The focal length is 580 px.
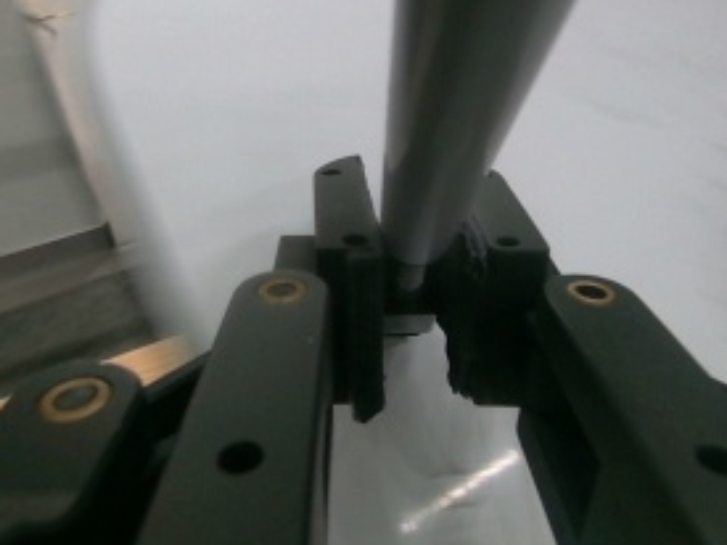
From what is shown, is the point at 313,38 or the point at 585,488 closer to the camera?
the point at 585,488

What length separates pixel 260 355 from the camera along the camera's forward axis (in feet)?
0.22

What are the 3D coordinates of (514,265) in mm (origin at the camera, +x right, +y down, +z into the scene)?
(22, -1, 83)

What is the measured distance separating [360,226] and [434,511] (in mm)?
59

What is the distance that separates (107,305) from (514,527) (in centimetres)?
137.7

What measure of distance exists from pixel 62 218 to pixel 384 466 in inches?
58.28

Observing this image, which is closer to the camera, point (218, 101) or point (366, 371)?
point (366, 371)

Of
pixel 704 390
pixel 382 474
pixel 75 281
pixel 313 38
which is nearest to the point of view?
pixel 704 390

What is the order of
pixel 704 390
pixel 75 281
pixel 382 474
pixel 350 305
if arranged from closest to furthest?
pixel 704 390
pixel 350 305
pixel 382 474
pixel 75 281

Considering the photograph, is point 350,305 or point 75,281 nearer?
point 350,305

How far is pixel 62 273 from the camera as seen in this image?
1.40 metres

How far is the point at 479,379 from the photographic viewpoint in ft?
0.30

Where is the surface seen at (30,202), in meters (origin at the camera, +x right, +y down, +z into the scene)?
(-0.774, -0.163, 1.327)

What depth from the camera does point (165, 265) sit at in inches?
4.22

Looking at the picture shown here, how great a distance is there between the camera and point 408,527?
108mm

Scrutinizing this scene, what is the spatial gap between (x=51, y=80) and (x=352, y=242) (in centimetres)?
140.8

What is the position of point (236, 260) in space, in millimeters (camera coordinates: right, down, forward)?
(-25, -2, 112)

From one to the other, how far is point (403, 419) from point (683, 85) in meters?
0.14

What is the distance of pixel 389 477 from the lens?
0.11 meters

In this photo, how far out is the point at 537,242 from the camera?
8.5 cm

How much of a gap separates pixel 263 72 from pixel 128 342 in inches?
49.69

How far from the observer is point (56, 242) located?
138.3 centimetres

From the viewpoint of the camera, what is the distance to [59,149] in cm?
132.0
